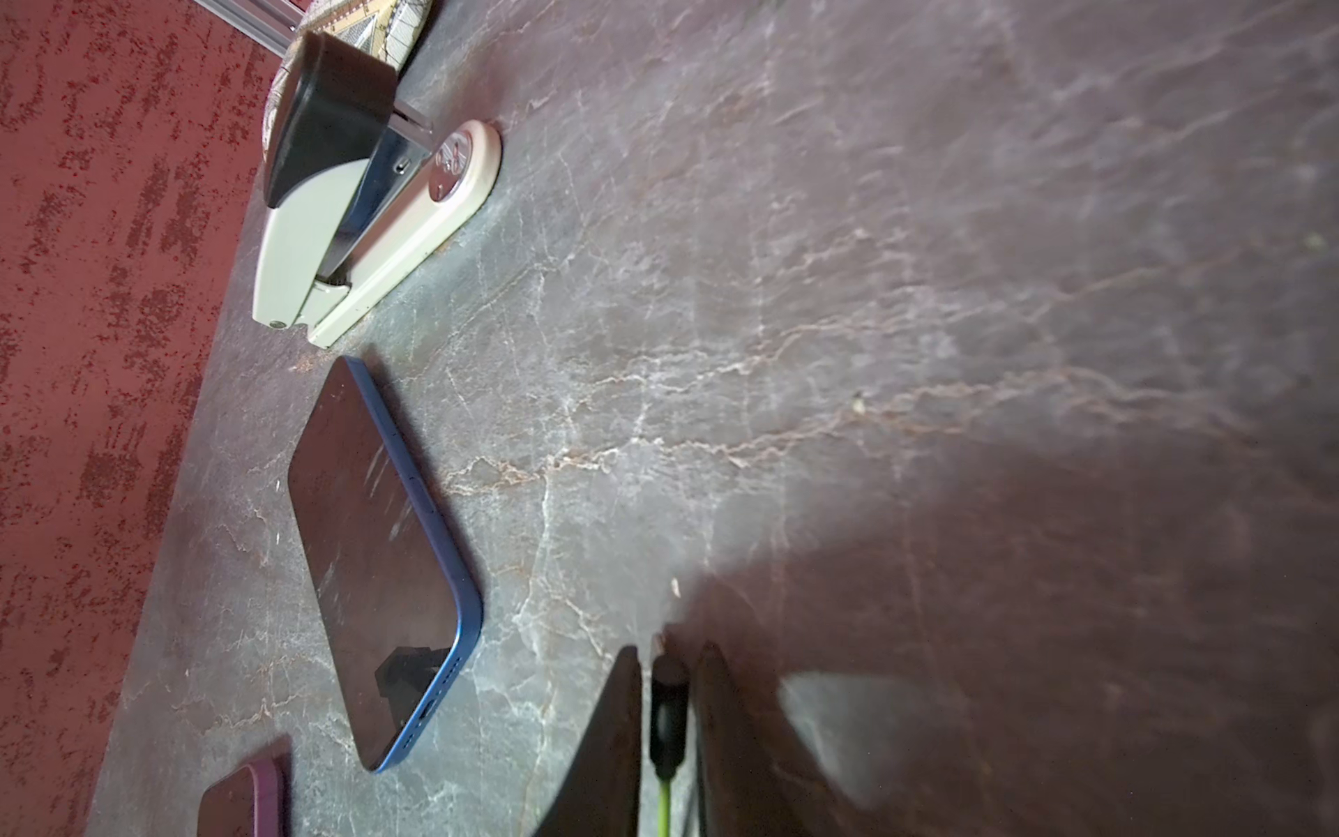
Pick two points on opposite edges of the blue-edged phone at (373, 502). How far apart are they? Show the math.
Physical size ≈ 14.8 cm
Edges: (336, 360), (429, 717)
Apparent size = √((429 - 336)² + (717 - 360)²) = 369 px
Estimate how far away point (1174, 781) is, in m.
0.06
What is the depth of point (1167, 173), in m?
0.07
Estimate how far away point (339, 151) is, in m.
0.16
